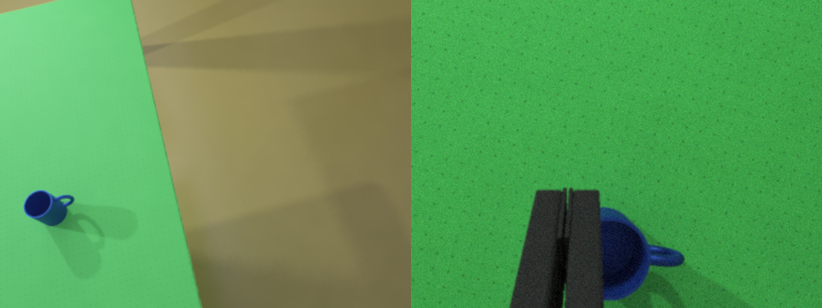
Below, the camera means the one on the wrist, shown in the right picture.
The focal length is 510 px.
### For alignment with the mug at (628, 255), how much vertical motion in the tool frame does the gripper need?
Jog 8.3 inches down.

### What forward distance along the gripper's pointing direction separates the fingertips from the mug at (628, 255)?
The mug at (628, 255) is 12.1 inches ahead.

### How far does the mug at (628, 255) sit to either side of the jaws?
From here, 1.7 inches right.

